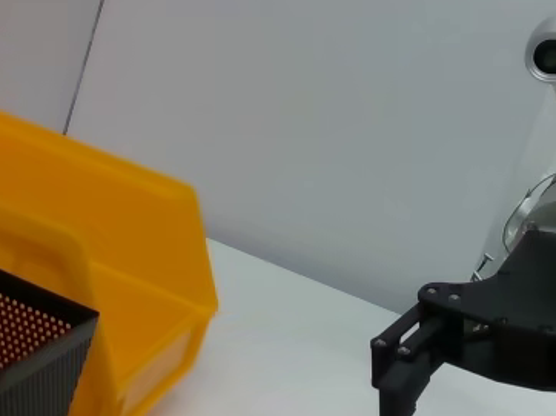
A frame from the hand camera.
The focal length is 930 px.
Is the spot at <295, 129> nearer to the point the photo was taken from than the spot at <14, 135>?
Nope.
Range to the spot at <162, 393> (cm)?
47.3
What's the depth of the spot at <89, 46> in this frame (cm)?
85.9
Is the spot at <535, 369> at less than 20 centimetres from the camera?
Nope.
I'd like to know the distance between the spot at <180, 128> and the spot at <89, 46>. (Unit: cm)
11.0
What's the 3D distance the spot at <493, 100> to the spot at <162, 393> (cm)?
45.9
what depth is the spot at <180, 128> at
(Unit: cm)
86.0
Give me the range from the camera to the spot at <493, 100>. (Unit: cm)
81.2
